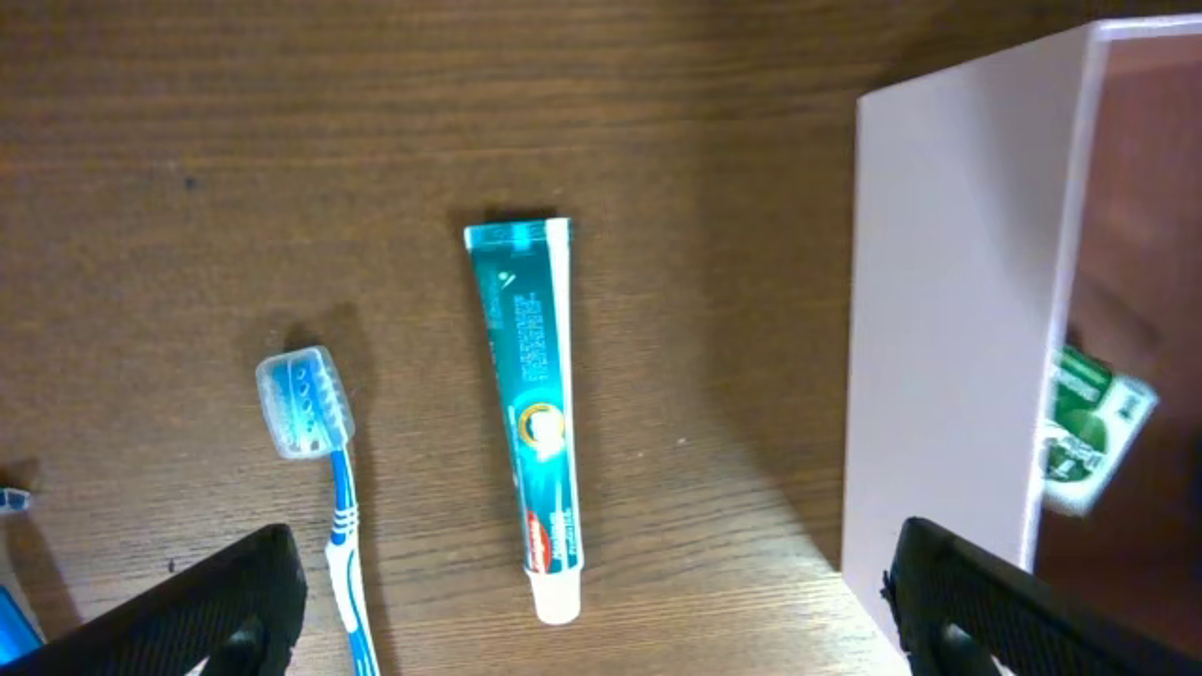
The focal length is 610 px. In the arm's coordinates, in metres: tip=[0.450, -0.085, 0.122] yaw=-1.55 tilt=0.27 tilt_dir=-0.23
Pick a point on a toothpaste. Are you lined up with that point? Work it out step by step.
Toothpaste: at (532, 406)
Going straight down, the gripper lands at: (577, 360)
Error right in the image: about -0.015 m
Error up in the image: about -0.012 m
Image right, in the arm's axes = (cos(yaw), sin(yaw)) = (cos(-1.55), sin(-1.55)) = (0.021, -1.000)
Image up, in the arm's axes = (-sin(yaw), cos(yaw)) = (1.000, 0.021)
Move = error right * image right + error up * image up = -0.015 * (0.021, -1.000) + (-0.012) * (1.000, 0.021) = (-0.012, 0.015) m
New position = tip + move = (0.450, -0.085) + (-0.012, 0.015) = (0.438, -0.070) m
Length of the move = sqrt((-0.012)^2 + 0.015^2) = 0.019 m
Lined up (within 0.02 m)? 0.019 < 0.02, so yes
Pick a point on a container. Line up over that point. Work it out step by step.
Container: at (949, 322)
Going straight down, the gripper lands at: (577, 360)
Error right in the image: about 0.102 m
Error up in the image: about 0.025 m
Image right, in the arm's axes = (cos(yaw), sin(yaw)) = (cos(-1.55), sin(-1.55)) = (0.021, -1.000)
Image up, in the arm's axes = (-sin(yaw), cos(yaw)) = (1.000, 0.021)
Move = error right * image right + error up * image up = 0.102 * (0.021, -1.000) + 0.025 * (1.000, 0.021) = (0.027, -0.101) m
New position = tip + move = (0.450, -0.085) + (0.027, -0.101) = (0.477, -0.186) m
Length of the move = sqrt(0.027^2 + (-0.101)^2) = 0.105 m
Lined up before moving (within 0.02 m)? 0.105 >= 0.02, so no
